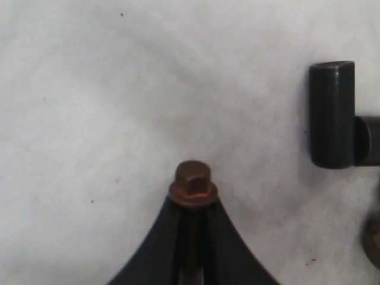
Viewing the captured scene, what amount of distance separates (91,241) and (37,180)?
0.104 ft

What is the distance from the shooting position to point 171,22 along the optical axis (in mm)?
109

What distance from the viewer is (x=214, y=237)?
0.091 meters

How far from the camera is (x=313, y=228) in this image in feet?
0.440

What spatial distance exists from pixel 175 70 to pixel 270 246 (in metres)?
0.088

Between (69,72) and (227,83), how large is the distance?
0.194ft

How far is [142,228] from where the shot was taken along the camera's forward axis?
0.120 metres

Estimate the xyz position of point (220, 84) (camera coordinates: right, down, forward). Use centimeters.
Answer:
(1.2, -1.8, 11.6)

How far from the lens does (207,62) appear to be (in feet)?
0.373

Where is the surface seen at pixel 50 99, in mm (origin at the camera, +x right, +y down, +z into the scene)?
(-51, -11, 107)

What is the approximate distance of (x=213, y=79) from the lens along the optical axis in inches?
4.54

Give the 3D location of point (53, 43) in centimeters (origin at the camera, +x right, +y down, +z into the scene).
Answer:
(-4.8, -3.0, 10.4)

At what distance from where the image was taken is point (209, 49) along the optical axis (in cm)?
11.3

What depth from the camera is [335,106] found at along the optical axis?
0.111 m

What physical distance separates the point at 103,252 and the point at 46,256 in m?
0.021

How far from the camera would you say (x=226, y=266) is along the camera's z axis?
0.254 feet

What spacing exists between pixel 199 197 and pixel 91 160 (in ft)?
0.145
